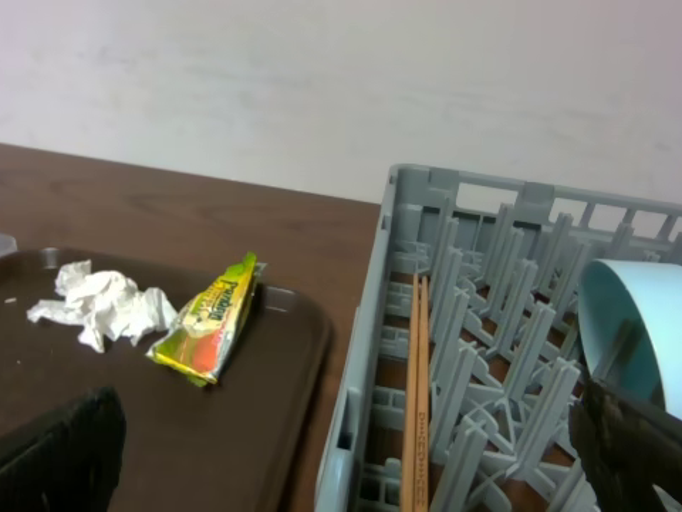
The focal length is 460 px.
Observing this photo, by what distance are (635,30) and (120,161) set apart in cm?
64.9

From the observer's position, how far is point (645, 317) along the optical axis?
232 millimetres

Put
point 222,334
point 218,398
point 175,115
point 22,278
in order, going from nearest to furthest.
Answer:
point 218,398 < point 222,334 < point 22,278 < point 175,115

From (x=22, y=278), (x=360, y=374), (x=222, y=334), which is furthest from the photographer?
(x=22, y=278)

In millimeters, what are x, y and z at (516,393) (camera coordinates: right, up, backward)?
(118, -92, -310)

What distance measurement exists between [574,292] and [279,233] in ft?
0.989

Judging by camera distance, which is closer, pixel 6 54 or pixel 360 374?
pixel 360 374

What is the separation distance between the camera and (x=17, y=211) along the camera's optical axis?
0.502 meters

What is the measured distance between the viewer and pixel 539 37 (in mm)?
486

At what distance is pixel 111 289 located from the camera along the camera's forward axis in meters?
0.365

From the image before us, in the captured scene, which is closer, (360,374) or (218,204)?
(360,374)

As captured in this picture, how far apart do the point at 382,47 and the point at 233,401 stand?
413 mm

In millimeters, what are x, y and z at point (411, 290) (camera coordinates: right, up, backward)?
(65, -32, -424)

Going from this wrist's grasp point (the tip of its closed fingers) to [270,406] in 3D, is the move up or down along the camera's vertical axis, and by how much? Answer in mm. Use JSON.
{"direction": "down", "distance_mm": 64}

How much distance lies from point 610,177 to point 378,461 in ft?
1.482

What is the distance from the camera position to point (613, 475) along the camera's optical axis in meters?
0.077

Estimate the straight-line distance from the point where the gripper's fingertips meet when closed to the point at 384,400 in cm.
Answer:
22.0

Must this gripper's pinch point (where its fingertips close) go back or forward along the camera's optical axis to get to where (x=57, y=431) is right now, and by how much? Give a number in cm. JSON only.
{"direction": "back", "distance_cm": 1.9}

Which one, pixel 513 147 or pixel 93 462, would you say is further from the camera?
pixel 513 147

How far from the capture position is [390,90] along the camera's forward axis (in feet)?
1.767

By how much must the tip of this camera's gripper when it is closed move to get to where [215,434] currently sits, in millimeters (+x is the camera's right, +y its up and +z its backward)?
(-76, -74, -185)

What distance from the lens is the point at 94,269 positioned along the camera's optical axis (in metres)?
0.406

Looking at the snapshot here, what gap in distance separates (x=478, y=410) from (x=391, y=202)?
0.543 feet

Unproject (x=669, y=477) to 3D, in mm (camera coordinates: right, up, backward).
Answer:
(46, -31, -64)

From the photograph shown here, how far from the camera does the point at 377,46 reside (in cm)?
51.9

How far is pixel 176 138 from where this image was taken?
61.6cm

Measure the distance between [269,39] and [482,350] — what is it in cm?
41.9
